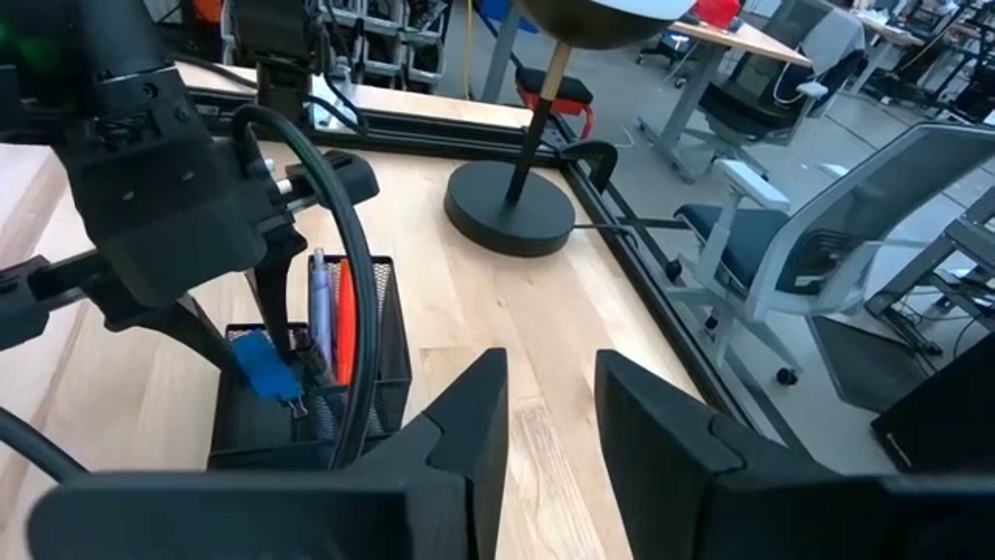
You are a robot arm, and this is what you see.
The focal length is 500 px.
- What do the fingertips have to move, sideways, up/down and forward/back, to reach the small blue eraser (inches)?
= 5.2 left, 3.4 down, 5.4 forward
